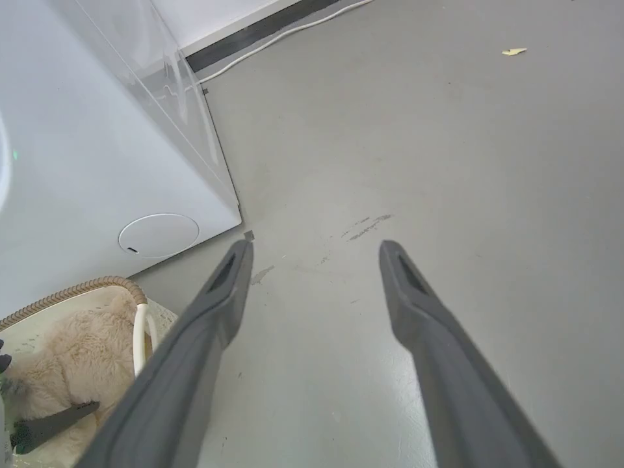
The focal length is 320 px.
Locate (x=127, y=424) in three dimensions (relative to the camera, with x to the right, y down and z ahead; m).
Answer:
(-0.033, 0.034, 0.054)

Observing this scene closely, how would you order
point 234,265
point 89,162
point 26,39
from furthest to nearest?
point 89,162, point 26,39, point 234,265

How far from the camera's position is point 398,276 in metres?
0.094

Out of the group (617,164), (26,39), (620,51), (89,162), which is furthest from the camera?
(620,51)

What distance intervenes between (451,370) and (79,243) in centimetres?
50.0

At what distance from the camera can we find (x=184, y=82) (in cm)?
60.2

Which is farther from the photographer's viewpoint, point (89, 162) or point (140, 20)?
point (140, 20)

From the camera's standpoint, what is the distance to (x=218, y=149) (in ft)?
2.077

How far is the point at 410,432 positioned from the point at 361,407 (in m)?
0.062

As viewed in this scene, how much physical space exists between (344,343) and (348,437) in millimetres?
111

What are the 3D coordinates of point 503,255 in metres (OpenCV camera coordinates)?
(0.263, 0.030, 0.440)

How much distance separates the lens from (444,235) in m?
0.473

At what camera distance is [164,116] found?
1.214ft

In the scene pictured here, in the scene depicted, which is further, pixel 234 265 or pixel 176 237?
pixel 176 237

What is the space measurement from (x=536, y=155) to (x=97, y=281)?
0.652 metres

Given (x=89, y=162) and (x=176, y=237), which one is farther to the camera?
(x=176, y=237)

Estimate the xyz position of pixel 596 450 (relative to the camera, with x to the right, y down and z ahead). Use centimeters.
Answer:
(30.1, 22.9, 32.5)

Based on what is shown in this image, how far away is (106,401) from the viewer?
1.033ft

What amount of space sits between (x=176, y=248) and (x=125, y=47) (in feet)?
0.951

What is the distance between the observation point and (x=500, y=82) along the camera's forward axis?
0.575 meters

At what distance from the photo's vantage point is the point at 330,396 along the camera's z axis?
41.0 cm

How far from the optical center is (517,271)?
426mm

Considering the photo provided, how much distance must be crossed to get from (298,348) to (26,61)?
0.422m
